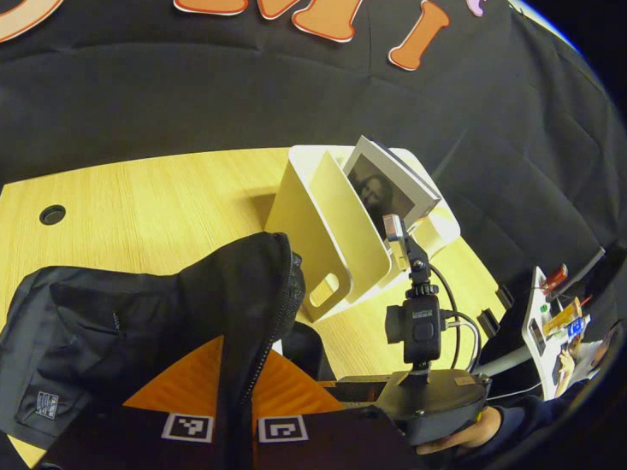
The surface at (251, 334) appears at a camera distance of 0.12 metres.
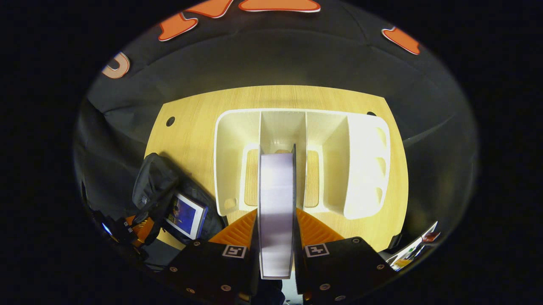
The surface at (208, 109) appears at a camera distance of 0.47 metres.
